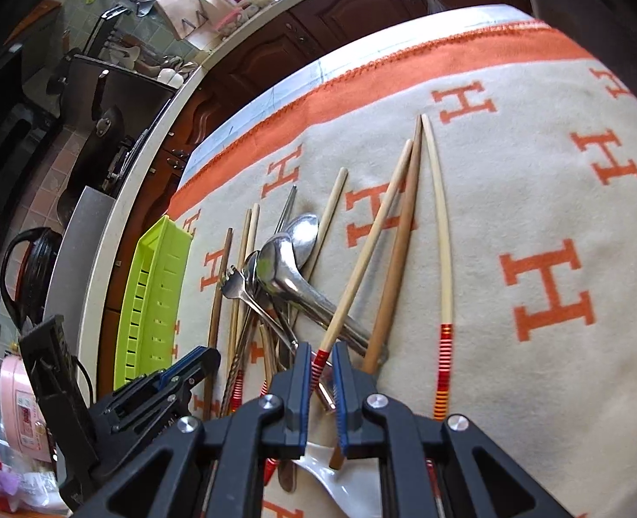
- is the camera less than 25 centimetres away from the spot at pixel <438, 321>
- yes
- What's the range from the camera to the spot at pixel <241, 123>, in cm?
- 38.1 centimetres
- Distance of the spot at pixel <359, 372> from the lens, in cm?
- 9.6 centimetres
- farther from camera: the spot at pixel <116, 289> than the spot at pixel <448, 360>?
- yes
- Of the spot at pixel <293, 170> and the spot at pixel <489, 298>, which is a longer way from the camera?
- the spot at pixel <293, 170>
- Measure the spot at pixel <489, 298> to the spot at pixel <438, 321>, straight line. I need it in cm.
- 2.9 centimetres
